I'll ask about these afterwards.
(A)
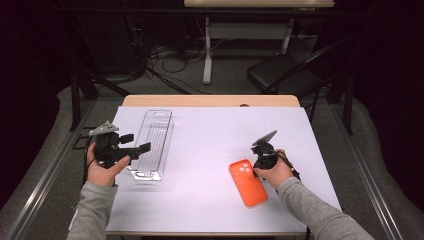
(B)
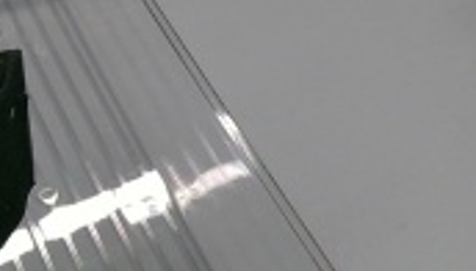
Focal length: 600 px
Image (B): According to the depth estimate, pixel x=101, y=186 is 25 centimeters from the camera.
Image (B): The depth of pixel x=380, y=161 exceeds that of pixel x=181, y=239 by 5 centimeters.
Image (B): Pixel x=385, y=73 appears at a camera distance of 33 centimeters.
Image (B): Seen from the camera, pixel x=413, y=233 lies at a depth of 28 centimeters.
